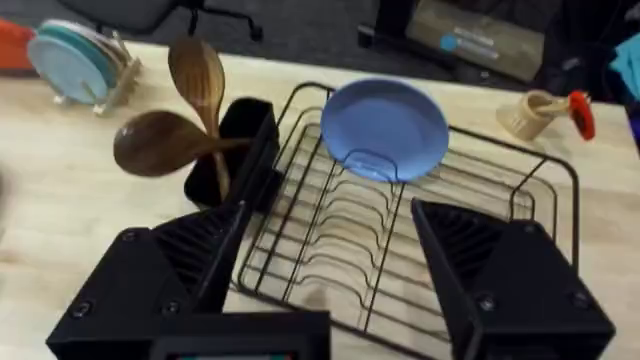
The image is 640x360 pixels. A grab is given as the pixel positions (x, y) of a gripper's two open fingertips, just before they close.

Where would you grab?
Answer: [[561, 126], [594, 111]]

